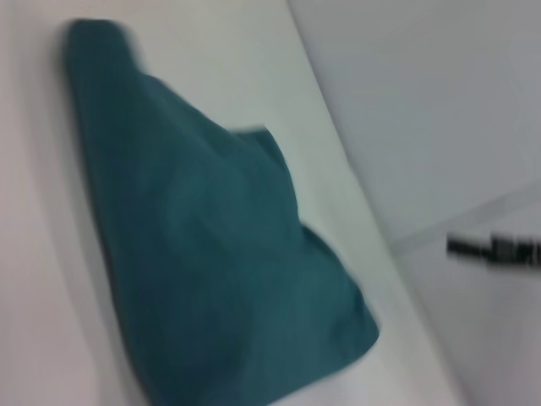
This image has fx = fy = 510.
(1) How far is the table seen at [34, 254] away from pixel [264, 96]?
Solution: 45.9cm
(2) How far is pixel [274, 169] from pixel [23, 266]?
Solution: 24.2cm
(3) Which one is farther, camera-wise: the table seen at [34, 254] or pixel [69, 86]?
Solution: pixel [69, 86]
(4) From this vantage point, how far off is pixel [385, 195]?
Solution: 94.2cm
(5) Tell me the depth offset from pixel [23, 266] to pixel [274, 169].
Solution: 20.8cm
